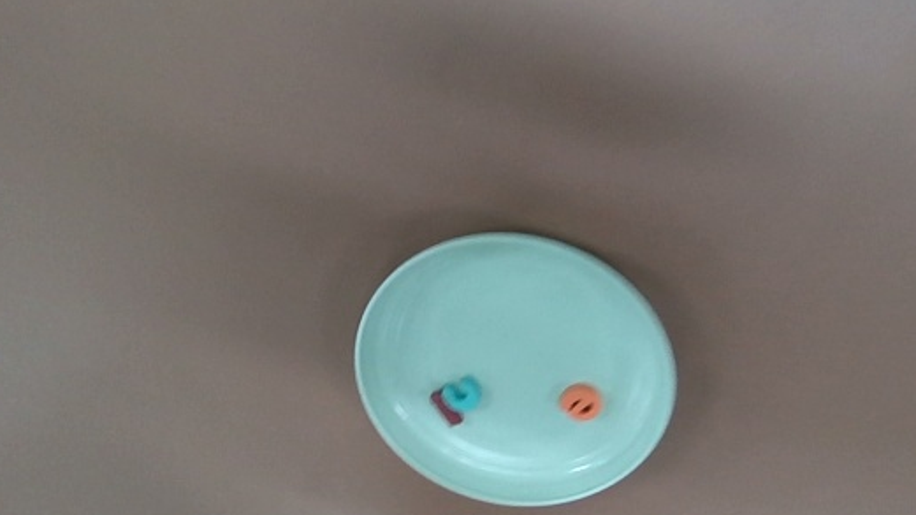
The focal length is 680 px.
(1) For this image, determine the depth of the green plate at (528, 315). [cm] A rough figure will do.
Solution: ~42 centimetres.
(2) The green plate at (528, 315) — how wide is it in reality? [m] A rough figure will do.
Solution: ~0.20 metres.
